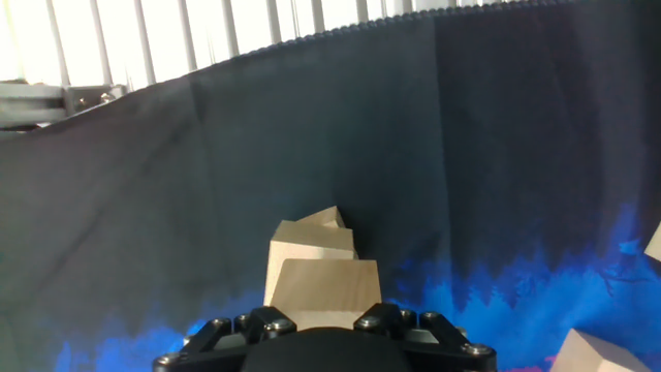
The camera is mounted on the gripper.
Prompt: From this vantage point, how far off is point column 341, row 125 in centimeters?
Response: 42.8 cm

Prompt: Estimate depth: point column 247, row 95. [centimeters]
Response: 42.5 cm

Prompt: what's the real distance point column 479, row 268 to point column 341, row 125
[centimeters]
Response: 18.9 cm

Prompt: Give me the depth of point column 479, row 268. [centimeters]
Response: 44.7 cm

